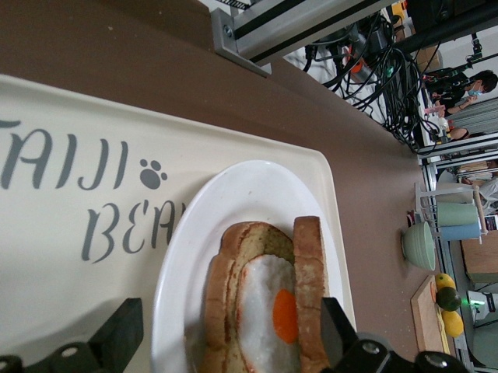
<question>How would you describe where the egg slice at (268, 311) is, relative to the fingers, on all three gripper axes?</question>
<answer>Travel 22 mm to the right, 24 mm down and 39 mm forward.</answer>
